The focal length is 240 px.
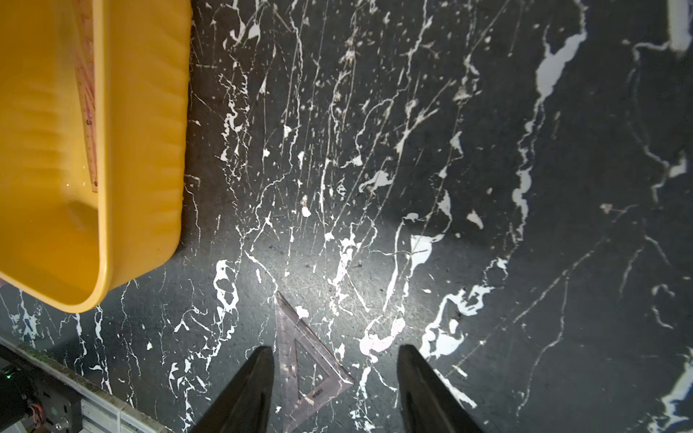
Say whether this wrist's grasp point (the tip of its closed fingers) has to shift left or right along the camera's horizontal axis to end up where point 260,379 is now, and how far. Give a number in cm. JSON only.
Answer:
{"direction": "left", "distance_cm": 2.5}

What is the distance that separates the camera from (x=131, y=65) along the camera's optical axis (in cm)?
13.8

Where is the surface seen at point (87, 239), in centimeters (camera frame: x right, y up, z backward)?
(-22.8, -1.7, -22.1)

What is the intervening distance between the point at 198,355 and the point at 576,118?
0.321m

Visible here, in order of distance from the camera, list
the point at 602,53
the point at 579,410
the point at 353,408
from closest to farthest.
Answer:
the point at 602,53 < the point at 579,410 < the point at 353,408

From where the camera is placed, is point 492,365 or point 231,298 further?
point 231,298

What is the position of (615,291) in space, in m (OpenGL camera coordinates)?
(0.149, -0.036, -0.129)

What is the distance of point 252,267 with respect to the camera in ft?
0.640

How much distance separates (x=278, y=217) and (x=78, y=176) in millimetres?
214

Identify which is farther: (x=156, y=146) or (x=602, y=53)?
(x=156, y=146)

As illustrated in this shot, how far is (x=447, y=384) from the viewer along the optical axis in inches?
6.44

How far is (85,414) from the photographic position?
0.306 metres

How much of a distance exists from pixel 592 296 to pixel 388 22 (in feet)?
0.599

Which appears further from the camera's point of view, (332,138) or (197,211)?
(197,211)

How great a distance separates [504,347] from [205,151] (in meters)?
0.245

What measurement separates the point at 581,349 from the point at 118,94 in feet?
0.962

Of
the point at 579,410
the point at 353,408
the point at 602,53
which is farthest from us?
the point at 353,408

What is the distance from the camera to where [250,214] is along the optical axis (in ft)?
0.615

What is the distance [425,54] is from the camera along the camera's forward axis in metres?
0.137

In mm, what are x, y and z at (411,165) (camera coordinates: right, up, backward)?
(46, 31, -148)

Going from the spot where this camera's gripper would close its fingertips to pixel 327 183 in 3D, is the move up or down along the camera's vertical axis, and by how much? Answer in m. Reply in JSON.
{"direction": "up", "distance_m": 0.074}

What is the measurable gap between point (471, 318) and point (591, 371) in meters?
0.067

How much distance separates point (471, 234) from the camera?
0.475 feet

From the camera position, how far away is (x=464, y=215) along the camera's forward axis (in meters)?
0.144

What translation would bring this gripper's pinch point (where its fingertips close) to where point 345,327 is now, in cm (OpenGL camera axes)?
(0.6, -2.4, -8.4)

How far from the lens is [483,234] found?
0.143 meters

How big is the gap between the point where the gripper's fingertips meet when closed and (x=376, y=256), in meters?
0.078
